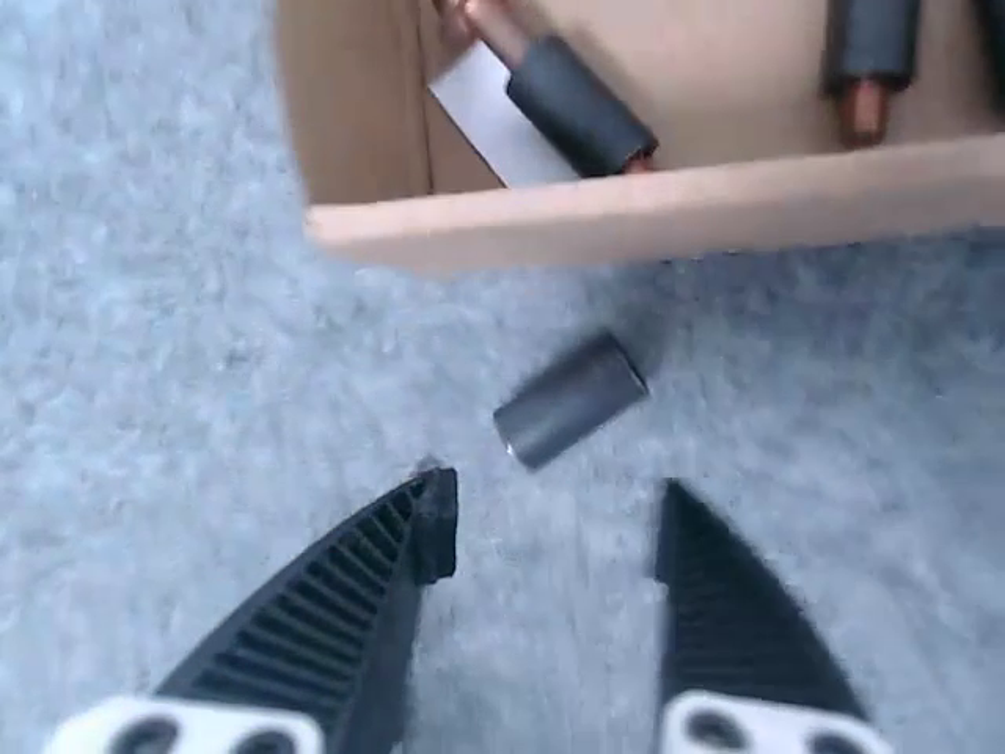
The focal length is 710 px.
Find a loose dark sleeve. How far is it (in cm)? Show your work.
Location: (569, 401)
Opposite edges: (504, 443), (628, 358)
Apparent span = √((628 - 504)² + (443 - 358)²) = 150 px
Actual span ≈ 3.5 cm
Distance from the camera = focal length · actual span / apparent span = 710 · 3.5 / 150 = 16.6 cm
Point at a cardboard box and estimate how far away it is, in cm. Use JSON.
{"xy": [660, 212], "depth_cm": 10.9}
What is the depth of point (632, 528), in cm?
17.5
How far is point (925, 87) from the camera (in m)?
0.16
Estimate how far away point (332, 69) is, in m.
0.14
